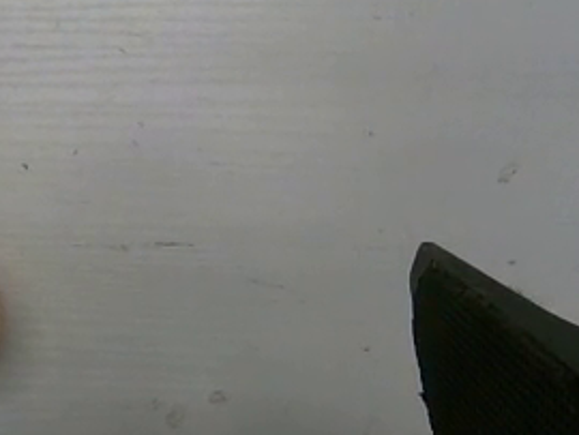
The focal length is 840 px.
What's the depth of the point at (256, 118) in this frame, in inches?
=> 10.6 inches
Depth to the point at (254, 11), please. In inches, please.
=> 10.5 inches
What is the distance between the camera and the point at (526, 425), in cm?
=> 10.3 centimeters
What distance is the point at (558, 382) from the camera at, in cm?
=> 9.4 centimeters
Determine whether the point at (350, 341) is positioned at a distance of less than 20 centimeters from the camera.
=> Nope
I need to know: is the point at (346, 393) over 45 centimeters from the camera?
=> Nope
